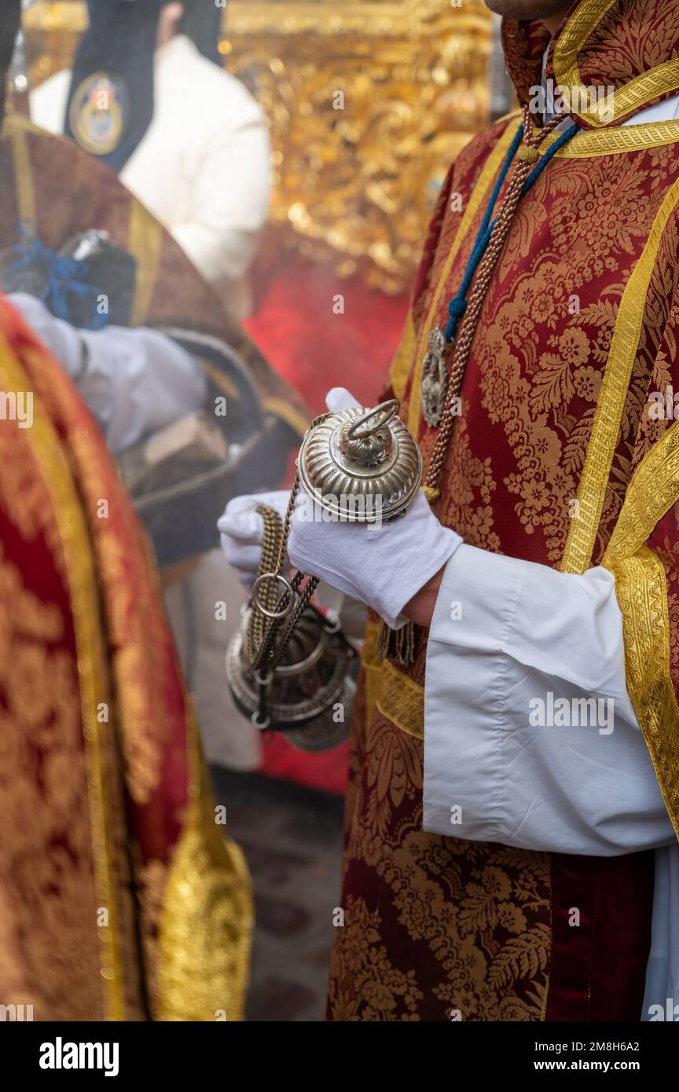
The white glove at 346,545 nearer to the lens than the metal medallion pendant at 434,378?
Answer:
Yes.
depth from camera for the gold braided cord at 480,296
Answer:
1.37 m.
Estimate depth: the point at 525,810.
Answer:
1.24 m.
